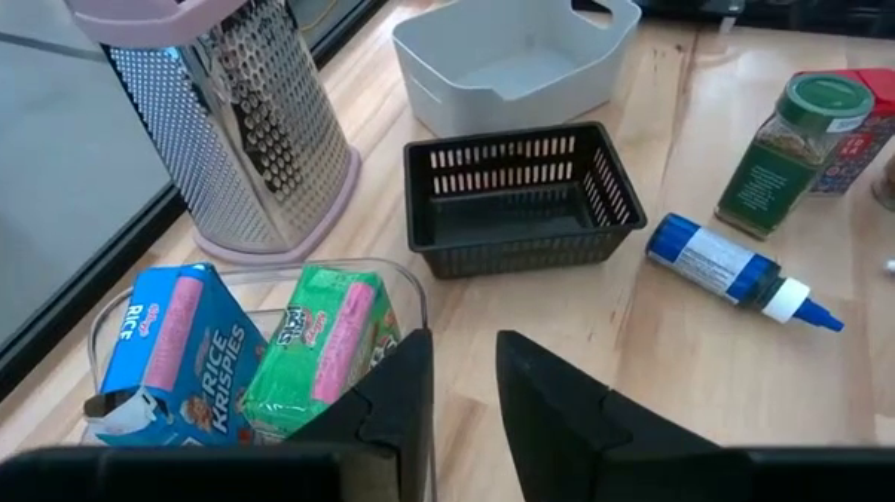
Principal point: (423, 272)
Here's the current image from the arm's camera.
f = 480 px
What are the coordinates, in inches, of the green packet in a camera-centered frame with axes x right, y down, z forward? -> (-1.4, 1.1, 7.7)
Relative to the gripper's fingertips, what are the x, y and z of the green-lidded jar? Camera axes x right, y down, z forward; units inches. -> (9.0, -4.7, 6.8)
